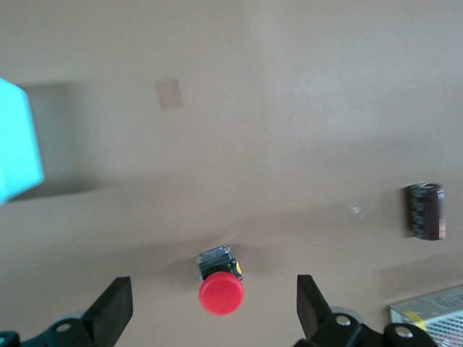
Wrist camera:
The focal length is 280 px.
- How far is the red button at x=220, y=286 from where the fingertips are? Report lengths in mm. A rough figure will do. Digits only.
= 85
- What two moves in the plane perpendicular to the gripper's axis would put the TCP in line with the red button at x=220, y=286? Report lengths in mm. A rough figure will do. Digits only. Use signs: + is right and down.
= (-1, 40)
